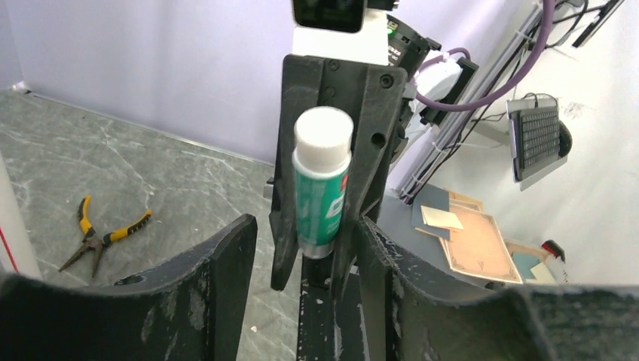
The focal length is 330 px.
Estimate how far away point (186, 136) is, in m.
0.854
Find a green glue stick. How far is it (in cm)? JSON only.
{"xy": [322, 124], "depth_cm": 10.4}
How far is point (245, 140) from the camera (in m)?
0.862
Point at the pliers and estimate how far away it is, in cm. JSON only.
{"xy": [96, 244], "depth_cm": 51.6}
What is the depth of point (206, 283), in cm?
8.3
